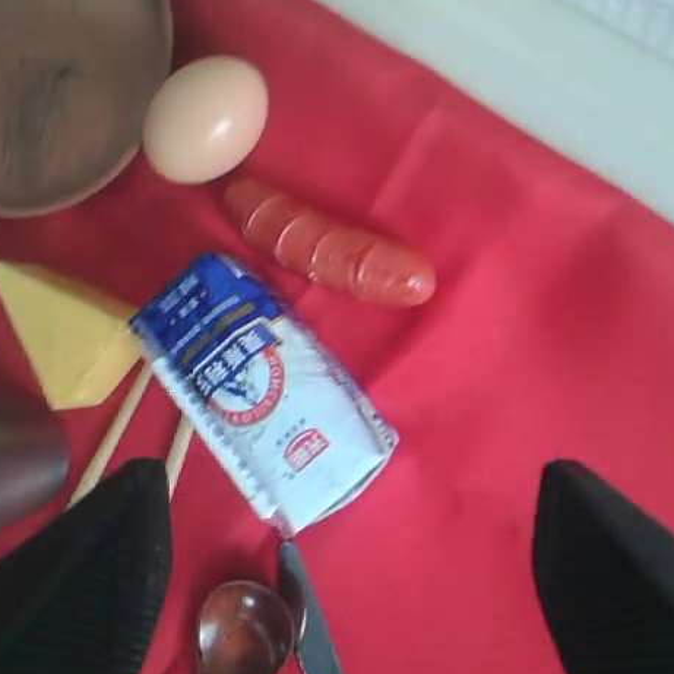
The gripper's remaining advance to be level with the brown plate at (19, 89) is 24.8 centimeters.
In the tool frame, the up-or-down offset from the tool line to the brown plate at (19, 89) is 5.2 centimeters up.
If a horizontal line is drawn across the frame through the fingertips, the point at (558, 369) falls above it.
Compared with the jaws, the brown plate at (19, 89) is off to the left.
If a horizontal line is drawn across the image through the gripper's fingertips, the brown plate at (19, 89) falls above it.
